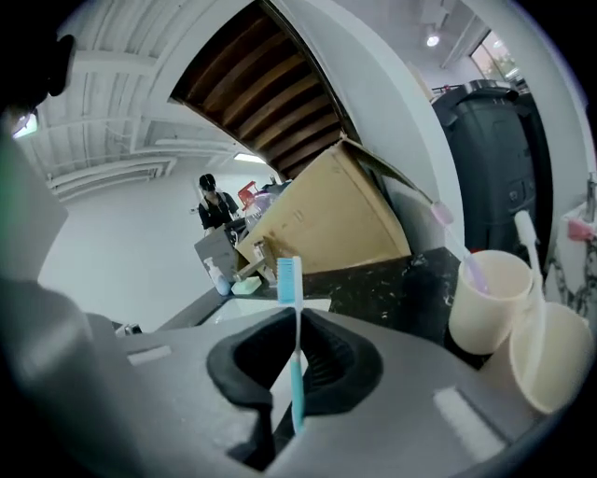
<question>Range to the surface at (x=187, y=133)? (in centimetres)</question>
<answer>Approx. 138.4 cm.</answer>
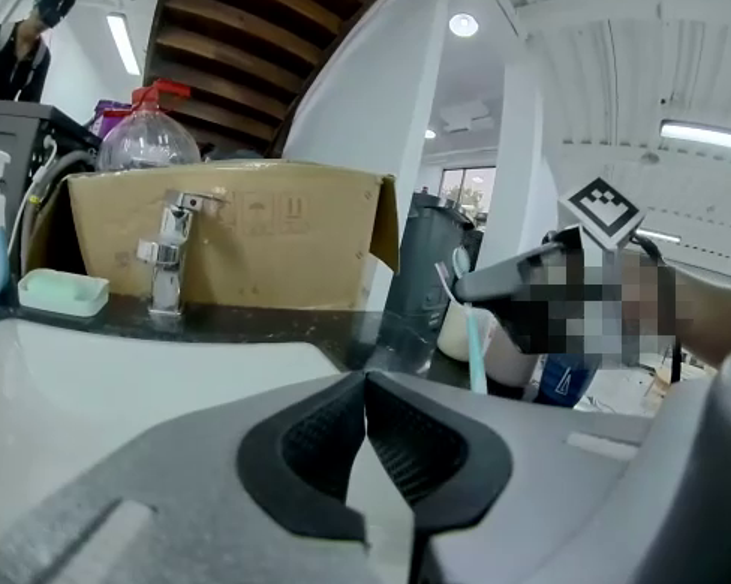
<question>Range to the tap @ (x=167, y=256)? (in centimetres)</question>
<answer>Approx. 23.7 cm.</answer>
